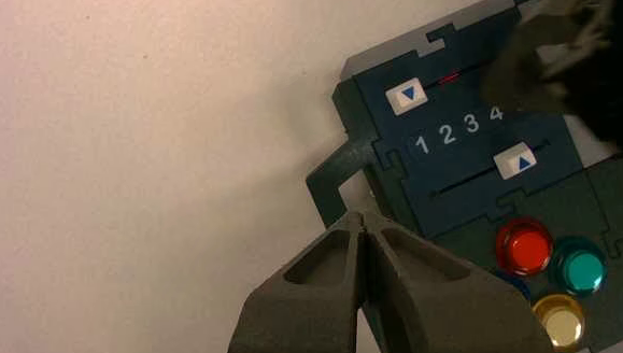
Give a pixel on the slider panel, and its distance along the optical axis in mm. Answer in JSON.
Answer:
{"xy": [464, 155], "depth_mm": 254}

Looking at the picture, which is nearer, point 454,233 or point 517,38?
point 517,38

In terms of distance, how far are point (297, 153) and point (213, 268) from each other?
104 millimetres

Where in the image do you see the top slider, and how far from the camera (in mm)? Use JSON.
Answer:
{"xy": [407, 96], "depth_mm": 250}

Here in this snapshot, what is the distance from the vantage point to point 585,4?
0.162 meters

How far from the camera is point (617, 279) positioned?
0.260 m

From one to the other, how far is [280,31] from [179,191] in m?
0.138

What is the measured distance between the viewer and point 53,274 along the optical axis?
0.350m

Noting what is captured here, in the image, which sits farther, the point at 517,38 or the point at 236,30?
the point at 236,30

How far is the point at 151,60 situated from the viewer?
33.7 cm

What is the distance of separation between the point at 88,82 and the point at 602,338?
14.65 inches

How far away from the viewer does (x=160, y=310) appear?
351 mm

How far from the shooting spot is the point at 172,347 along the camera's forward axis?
0.353 metres

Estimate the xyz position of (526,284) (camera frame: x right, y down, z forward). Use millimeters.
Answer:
(122, 61, 262)

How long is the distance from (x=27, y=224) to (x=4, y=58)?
121 mm

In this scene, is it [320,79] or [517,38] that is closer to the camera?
[517,38]

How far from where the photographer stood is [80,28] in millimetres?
336

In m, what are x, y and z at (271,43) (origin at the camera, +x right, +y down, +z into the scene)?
(-0.029, -0.097, 0.335)

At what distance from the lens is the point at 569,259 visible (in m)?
0.253
